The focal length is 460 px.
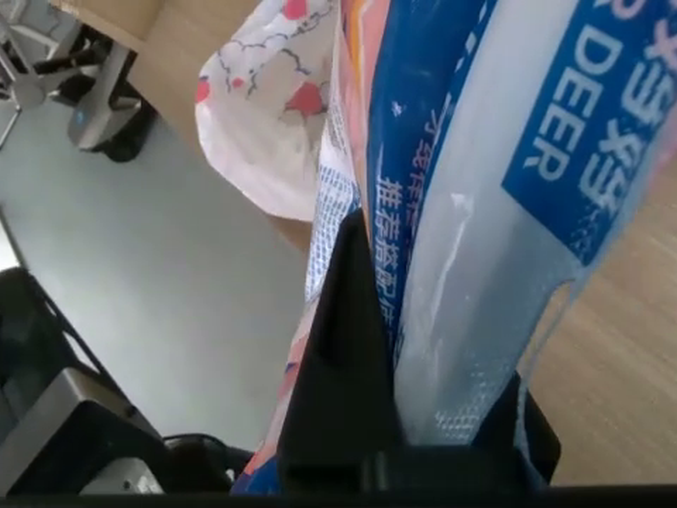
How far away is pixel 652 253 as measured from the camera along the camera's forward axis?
1.050ft

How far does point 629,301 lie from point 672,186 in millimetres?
86

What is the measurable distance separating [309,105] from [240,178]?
0.116m

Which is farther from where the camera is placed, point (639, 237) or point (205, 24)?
point (205, 24)

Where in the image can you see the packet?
(499, 198)

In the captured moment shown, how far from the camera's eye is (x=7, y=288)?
0.570 meters

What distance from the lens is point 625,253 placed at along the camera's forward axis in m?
0.328

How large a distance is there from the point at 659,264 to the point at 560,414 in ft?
0.414

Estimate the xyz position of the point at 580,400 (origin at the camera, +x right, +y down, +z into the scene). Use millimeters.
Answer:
(173, 104, 326)

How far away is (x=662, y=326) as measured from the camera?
12.19 inches

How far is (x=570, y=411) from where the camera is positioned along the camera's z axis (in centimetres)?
32.8

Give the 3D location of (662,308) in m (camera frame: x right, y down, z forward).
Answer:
(0.222, 0.037, 0.311)

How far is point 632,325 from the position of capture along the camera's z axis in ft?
1.046

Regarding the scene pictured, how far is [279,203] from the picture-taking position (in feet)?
1.438

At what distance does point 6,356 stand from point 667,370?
64.2 centimetres

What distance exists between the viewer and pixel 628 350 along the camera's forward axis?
1.040ft
